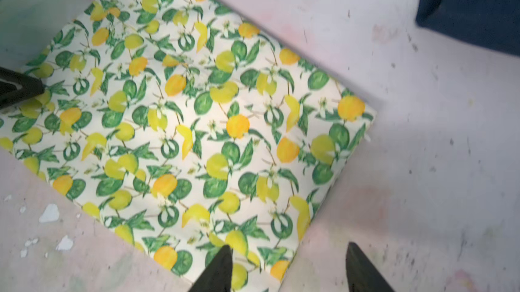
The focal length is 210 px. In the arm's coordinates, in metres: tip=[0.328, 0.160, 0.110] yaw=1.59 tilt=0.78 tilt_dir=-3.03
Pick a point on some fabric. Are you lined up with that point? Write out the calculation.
Fabric: at (186, 129)
Going straight down, the gripper lands at: (293, 228)
Offset right in the image ≈ -0.104 m
Offset up in the image ≈ 0.085 m
Image right, in the arm's axes = (cos(yaw), sin(yaw)) = (cos(1.59), sin(1.59)) = (-0.019, 1.000)
Image up, in the arm's axes = (-sin(yaw), cos(yaw)) = (-1.000, -0.019)
Move = offset right * image right + offset up * image up = -0.104 * (-0.019, 1.000) + 0.085 * (-1.000, -0.019) = (-0.083, -0.106) m
Target = tip + move = (0.328, 0.160) + (-0.083, -0.106) = (0.245, 0.054) m
Distance to move = sqrt((-0.083)^2 + (-0.106)^2) = 0.135 m
Lined up (within 0.02 m)? 0.135 >= 0.02, so no
